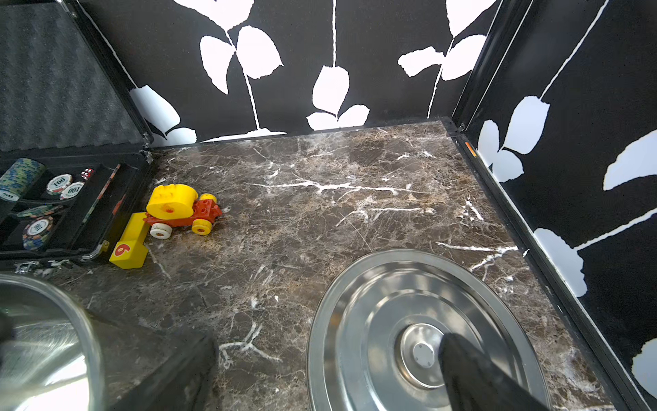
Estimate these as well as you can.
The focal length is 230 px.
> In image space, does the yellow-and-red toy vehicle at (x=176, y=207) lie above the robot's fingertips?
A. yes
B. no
A
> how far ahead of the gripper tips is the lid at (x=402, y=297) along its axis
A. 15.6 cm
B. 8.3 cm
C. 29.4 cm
A
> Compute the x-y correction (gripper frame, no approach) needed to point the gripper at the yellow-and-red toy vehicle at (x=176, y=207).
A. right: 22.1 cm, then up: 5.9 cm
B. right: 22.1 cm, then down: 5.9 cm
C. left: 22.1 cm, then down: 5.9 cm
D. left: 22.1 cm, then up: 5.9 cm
C
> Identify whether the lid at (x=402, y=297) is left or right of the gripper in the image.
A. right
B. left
A
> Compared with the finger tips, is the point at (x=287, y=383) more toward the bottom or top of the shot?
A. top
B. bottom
B
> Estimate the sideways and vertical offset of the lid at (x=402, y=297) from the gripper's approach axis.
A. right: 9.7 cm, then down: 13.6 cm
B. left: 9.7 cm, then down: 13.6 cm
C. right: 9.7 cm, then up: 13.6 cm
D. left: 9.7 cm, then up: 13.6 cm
A
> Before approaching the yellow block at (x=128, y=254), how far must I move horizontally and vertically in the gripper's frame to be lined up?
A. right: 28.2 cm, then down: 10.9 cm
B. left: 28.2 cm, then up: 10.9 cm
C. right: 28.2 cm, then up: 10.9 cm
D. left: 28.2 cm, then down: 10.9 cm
D
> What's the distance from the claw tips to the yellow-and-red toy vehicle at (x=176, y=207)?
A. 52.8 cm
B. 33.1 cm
B
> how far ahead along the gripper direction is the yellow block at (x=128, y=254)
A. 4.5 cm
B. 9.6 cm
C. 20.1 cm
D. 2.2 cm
C
